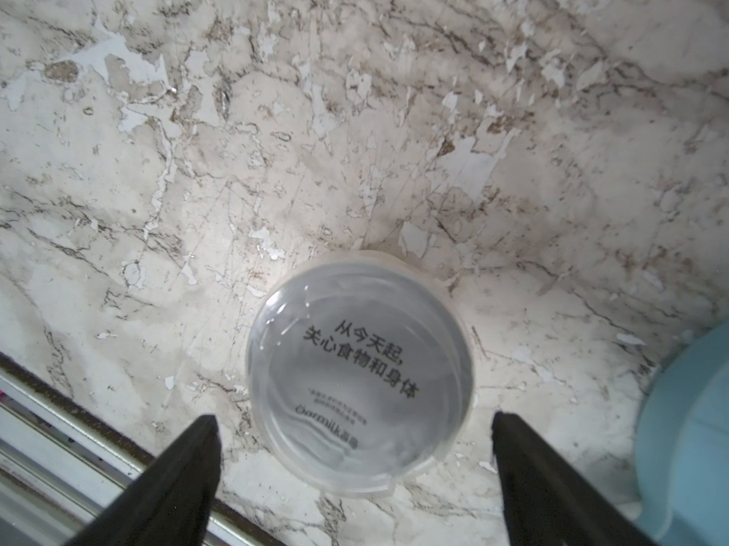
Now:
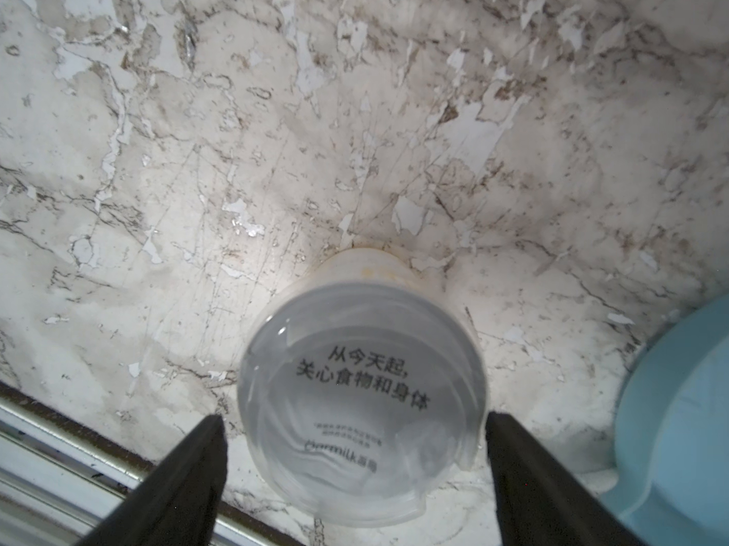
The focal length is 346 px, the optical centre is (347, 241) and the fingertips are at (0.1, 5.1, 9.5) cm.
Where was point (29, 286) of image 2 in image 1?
[86, 305]
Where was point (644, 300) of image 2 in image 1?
[653, 321]
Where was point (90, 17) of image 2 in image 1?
[148, 82]
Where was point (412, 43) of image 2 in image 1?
[411, 89]
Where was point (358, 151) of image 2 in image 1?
[366, 183]
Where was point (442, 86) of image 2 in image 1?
[438, 124]
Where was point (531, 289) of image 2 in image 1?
[535, 308]
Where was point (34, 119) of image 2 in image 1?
[100, 164]
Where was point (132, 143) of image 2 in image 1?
[176, 181]
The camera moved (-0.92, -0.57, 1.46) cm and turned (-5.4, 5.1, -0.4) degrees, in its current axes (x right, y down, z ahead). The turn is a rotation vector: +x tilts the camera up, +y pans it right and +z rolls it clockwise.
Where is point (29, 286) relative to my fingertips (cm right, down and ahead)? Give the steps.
Same point in image 1: (86, 305)
Lens distortion: small, but non-square pixels can throw off triangulation
Estimated depth ≈ 15.9 cm
Right of the camera ≈ -14.7 cm
Down from the camera ≈ 1.9 cm
Offset = (right, down, depth) - fingertips = (-14.7, 1.9, 15.9) - (0.1, 5.1, 9.5) = (-14.8, -3.2, 6.4) cm
If I closed now, would that point be between the fingertips? no
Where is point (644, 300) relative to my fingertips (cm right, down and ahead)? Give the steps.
Same point in image 1: (653, 321)
Lens distortion: small
Corrected for the turn = (653, 321) rotated by (5.4, -5.1, 0.4) degrees = (597, 285)
Disparity in x = 597 - 644 = -47 px
Pixels from centre = 597 - 347 = 250 px
Depth = (focal length * move right - pixels from centre * move ahead) / disparity = (346 * (-0.92) - 250 * 1.46) / (-47) = (-318.32 - 365) / (-47) = -683.32 / (-47) = 14.5 cm
Right of the camera ≈ 12.4 cm
Down from the camera ≈ 2.3 cm
Offset = (right, down, depth) - fingertips = (12.4, 2.3, 14.5) - (0.1, 5.1, 9.5) = (12.3, -2.8, 5.0) cm
If I closed now, would that point be between the fingertips? no
